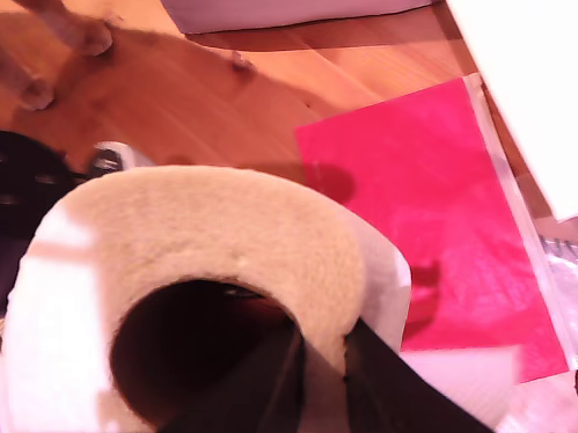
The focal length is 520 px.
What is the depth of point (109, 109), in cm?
53.6
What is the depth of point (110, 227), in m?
0.111
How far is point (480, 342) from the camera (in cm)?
41.2
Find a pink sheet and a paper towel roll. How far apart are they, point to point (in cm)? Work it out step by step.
Pink sheet: at (410, 152), depth ≈ 46.0 cm
Paper towel roll: at (139, 230), depth ≈ 11.0 cm
Offset across the image ≈ 13.7 cm
Depth offset = 46.0 - 11.0 = 35.0 cm
Total distance = √(offset across the image² + depth offset²) = √(13.7² + 35.0²) = 37.6 cm
